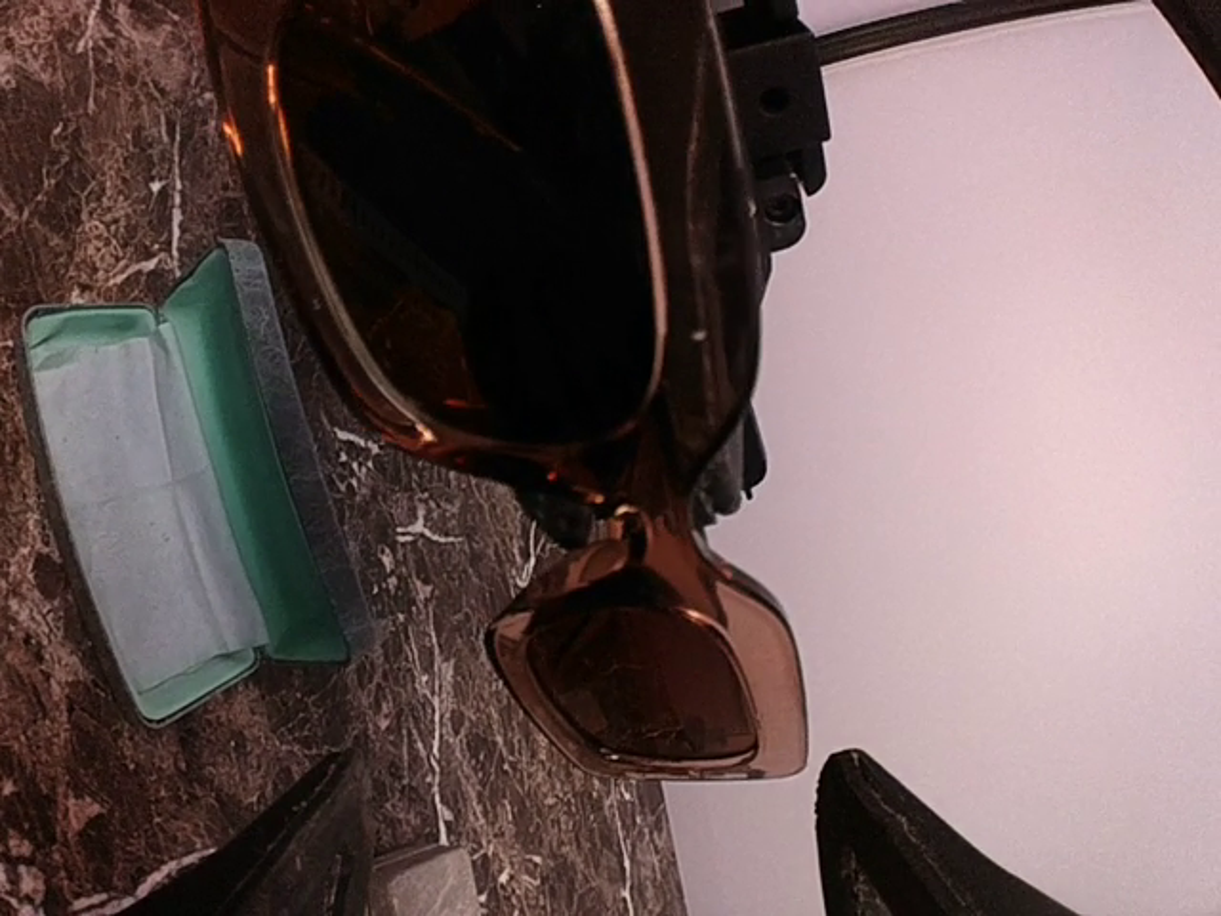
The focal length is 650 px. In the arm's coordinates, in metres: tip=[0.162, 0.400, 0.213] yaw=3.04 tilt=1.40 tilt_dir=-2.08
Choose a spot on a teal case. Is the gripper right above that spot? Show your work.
Teal case: pixel (222, 310)
Where the gripper would land: (65, 761)
Gap right in the image ~ -0.037 m (measured in the arm's xy plane; from this camera angle, the point appears right of the landing spot)
Gap up in the image ~ 0.155 m
Image right, in the arm's axes = (cos(yaw), sin(yaw)) = (cos(3.04), sin(3.04)) = (-0.995, 0.101)
Image up, in the arm's axes = (-sin(yaw), cos(yaw)) = (-0.101, -0.995)
Move = gap right * image right + gap up * image up = -0.037 * (-0.995, 0.101) + 0.155 * (-0.101, -0.995) = (0.021, -0.158) m
Target = tip + move = (0.162, 0.400) + (0.021, -0.158) = (0.183, 0.242) m
Length of the move = sqrt(0.021**2 + (-0.158)**2) = 0.159 m
Lined up (within 0.02 m)? 0.159 >= 0.02, so no
